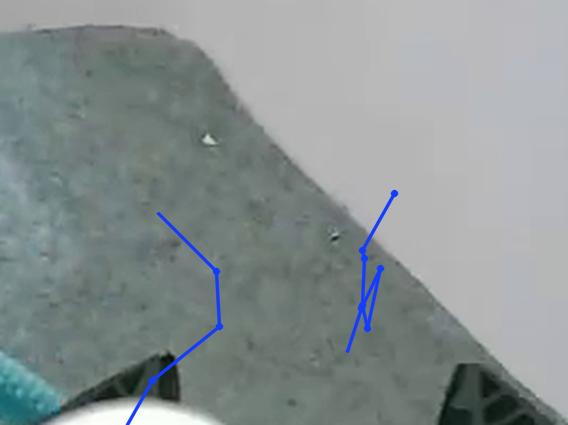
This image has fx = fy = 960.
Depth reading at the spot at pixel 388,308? 17.9 inches.
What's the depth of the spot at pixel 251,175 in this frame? 19.3 inches.
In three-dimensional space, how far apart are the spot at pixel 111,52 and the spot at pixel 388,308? 8.3 inches.
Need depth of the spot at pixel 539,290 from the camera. 18.2 inches.
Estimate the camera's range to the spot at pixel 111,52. 20.8 inches.
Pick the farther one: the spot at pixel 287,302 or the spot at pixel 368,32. The spot at pixel 368,32.
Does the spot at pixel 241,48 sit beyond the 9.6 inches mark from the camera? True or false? True.
